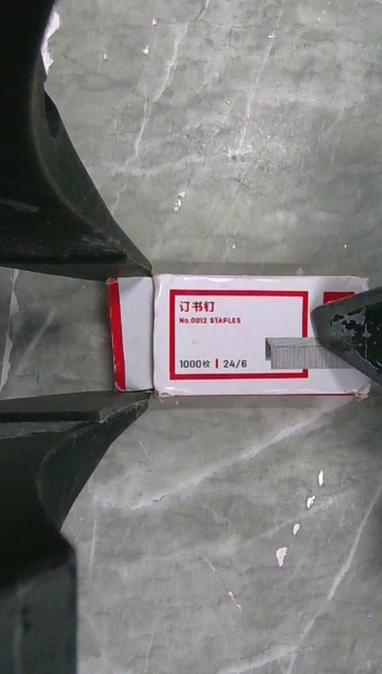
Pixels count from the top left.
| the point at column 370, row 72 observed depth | 161 millimetres |
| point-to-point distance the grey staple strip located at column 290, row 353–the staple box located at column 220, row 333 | 22 millimetres |
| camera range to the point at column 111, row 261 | 116 millimetres |
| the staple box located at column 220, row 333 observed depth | 143 millimetres |
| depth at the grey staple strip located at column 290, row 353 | 143 millimetres |
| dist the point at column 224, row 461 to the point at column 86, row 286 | 75 millimetres |
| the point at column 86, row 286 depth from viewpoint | 154 millimetres |
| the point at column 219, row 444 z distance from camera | 158 millimetres |
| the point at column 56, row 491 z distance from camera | 72 millimetres |
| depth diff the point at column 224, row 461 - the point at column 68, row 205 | 75 millimetres |
